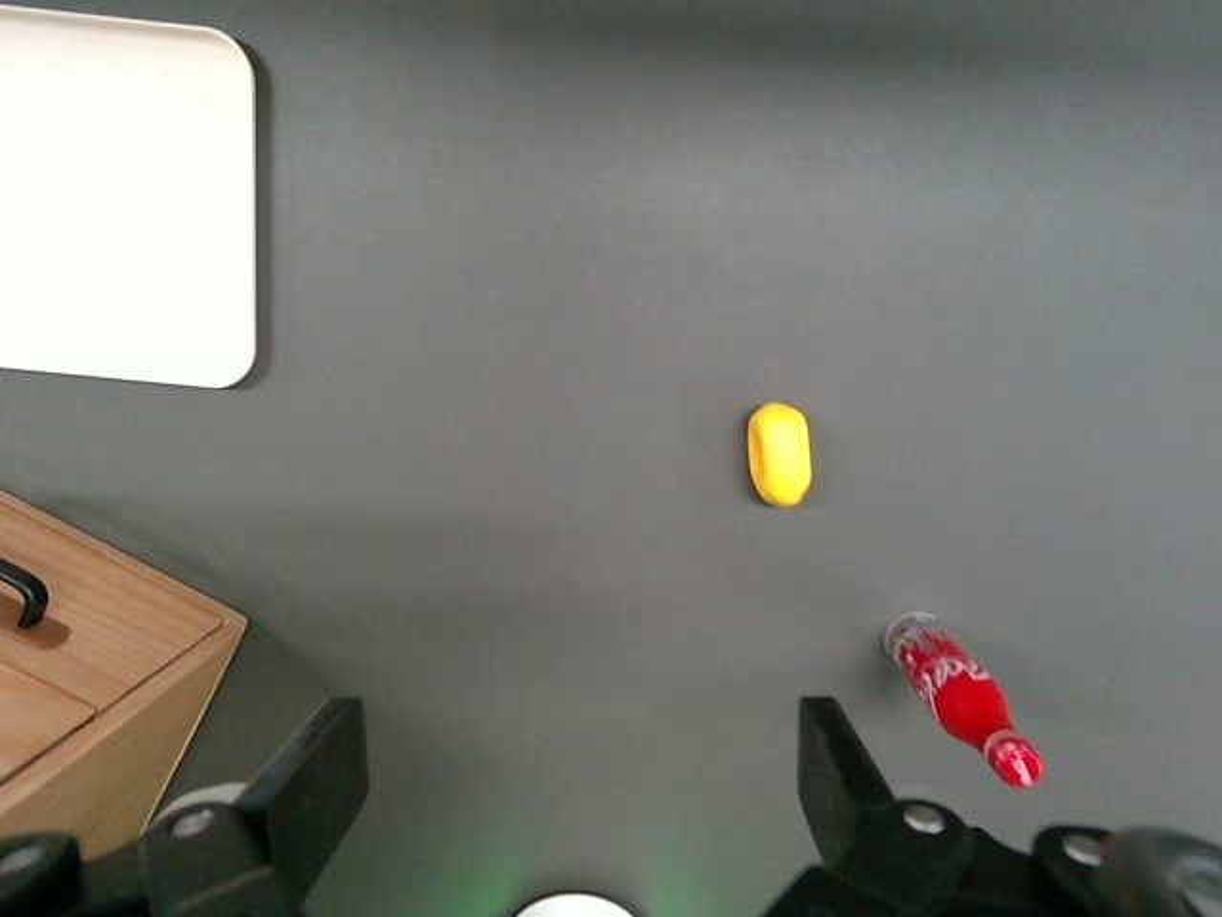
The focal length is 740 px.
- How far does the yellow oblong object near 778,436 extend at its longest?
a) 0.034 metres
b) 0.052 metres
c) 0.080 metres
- c)
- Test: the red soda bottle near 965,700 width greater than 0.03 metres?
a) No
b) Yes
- b)
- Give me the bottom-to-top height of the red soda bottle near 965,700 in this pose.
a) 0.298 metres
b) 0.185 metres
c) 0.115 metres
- b)
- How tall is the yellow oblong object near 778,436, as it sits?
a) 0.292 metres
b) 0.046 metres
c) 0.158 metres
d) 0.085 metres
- b)
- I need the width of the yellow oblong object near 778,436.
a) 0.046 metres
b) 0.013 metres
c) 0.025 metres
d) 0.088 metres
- a)
